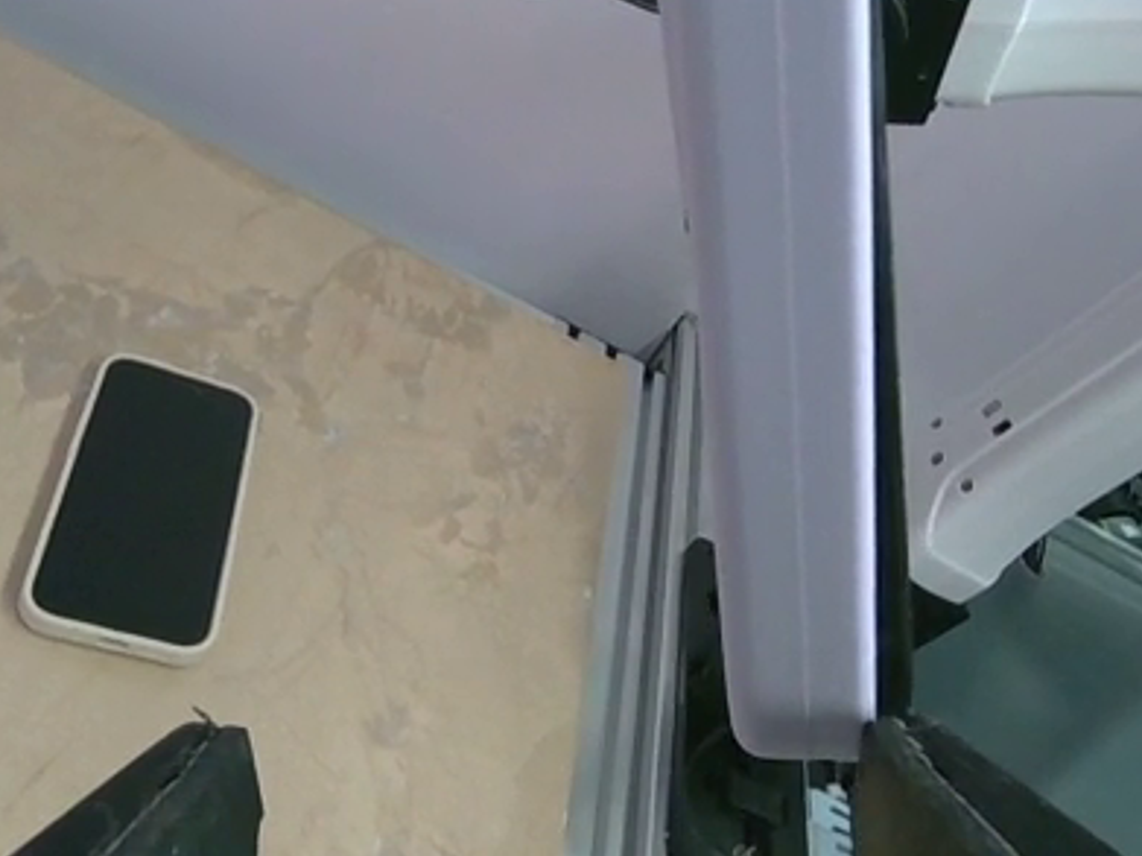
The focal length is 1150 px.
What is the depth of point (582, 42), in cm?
70.7
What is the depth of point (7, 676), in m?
0.414
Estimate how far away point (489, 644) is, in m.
0.534
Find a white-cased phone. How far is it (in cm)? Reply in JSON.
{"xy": [141, 503], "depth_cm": 47.9}
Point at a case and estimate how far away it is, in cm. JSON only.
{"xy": [766, 261], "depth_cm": 7.8}
